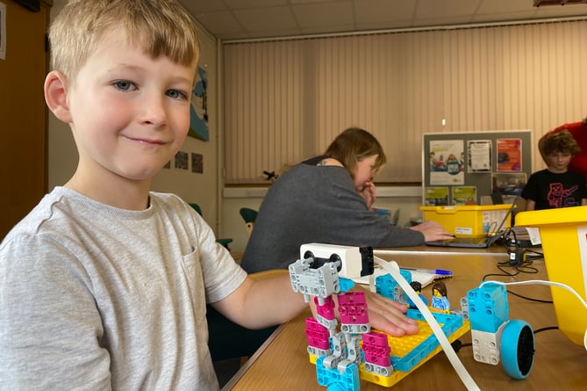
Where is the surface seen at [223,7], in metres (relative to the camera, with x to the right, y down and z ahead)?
(-0.62, -1.65, 3.58)

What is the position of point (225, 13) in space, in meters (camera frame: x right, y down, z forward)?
(-0.62, -1.65, 3.70)

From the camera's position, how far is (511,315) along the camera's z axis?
740mm

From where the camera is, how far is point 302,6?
3.57 meters

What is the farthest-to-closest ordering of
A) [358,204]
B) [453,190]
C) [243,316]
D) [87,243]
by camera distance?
[453,190] > [358,204] > [243,316] > [87,243]

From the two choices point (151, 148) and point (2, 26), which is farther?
point (2, 26)

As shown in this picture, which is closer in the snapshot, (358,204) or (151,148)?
(151,148)

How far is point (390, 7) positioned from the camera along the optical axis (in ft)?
11.7

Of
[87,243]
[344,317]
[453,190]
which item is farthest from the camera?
[453,190]

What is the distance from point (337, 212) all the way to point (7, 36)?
1.90 m

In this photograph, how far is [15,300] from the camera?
0.44m

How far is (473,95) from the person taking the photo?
3.93 meters

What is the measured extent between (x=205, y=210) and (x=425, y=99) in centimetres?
245

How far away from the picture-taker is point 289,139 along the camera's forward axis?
4230mm

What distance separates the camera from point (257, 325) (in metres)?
0.79

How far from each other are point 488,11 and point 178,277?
3.98 meters

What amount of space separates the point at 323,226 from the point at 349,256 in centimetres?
115

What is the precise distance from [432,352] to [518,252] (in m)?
0.89

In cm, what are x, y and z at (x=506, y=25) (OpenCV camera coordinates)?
(202, -162, 387)

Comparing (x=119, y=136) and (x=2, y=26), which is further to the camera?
(x=2, y=26)

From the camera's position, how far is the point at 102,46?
589 mm

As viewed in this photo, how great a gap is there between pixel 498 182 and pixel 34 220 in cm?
387

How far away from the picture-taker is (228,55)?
4.37 m
